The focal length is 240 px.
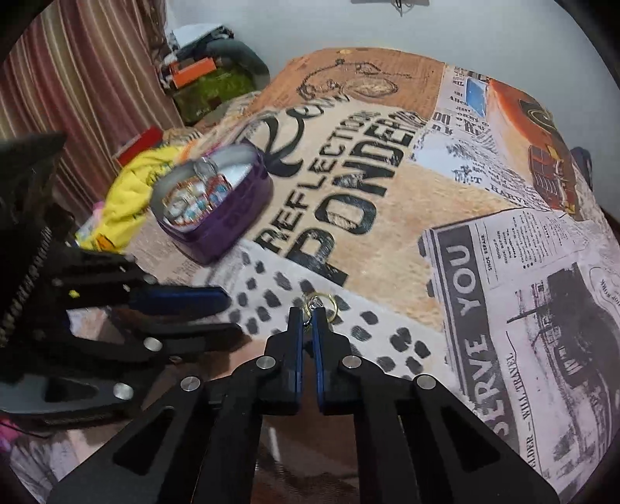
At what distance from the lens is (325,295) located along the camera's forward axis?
13.5 cm

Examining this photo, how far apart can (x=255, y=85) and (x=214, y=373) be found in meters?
1.907

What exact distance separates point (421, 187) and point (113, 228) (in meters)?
0.529

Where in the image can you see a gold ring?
[321,302]

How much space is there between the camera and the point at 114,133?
115.5 cm

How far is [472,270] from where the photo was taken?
0.395 feet

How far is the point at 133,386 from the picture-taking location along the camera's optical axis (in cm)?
6.5

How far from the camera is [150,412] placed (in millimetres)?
49

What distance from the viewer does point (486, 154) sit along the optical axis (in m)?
0.209

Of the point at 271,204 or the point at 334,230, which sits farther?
the point at 271,204

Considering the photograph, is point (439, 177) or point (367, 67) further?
point (367, 67)

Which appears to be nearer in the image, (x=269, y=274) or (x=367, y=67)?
(x=269, y=274)

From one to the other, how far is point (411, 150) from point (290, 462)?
226 mm

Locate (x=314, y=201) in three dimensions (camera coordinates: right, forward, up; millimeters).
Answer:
(9, 169, 40)

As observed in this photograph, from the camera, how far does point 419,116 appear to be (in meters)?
0.303

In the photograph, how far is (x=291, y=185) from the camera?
0.187m

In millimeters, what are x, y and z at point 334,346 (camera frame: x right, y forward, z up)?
(13, 89, -35)

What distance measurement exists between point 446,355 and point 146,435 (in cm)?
13.8
